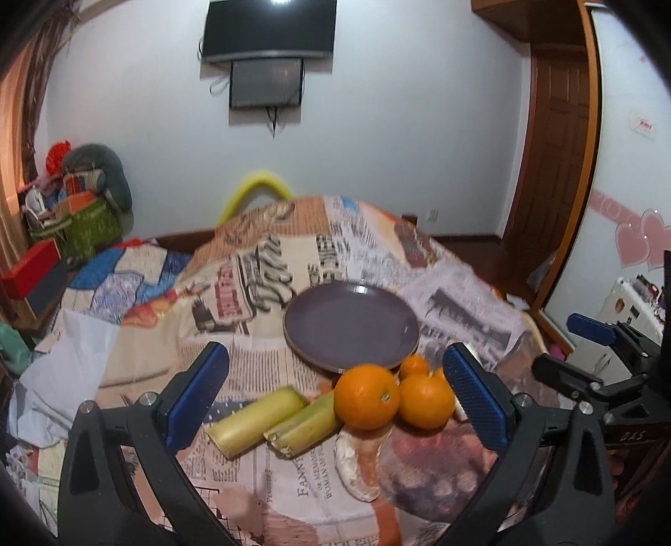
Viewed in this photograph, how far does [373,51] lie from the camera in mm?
1136

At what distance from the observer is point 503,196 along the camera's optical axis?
1.975 metres

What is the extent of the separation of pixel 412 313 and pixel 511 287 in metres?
1.650

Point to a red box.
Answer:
[32,269]

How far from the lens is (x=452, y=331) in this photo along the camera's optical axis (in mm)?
365

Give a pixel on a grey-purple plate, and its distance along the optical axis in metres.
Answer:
(351,324), 0.378 metres

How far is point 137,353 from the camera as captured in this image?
0.947 ft

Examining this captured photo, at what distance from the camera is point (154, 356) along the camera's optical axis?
29.5cm

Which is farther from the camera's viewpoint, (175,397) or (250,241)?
(250,241)

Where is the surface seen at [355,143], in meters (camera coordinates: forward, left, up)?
(1.457, -0.119, 0.788)

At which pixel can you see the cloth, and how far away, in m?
[260,269], 0.493 m

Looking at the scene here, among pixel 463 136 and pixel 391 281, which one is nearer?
pixel 391 281

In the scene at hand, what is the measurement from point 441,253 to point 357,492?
62.1 centimetres

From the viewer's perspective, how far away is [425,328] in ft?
1.228

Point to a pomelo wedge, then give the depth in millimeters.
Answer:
(357,462), 181 millimeters

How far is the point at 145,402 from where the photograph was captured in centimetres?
5.9

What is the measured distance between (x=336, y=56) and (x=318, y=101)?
12.59 inches

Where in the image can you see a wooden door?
(554, 139)

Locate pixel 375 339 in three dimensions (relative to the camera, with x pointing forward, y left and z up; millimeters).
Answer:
(352, -54, -96)

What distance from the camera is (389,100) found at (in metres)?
1.342

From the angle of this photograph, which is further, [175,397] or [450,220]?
[450,220]

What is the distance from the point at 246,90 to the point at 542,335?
83.76 inches
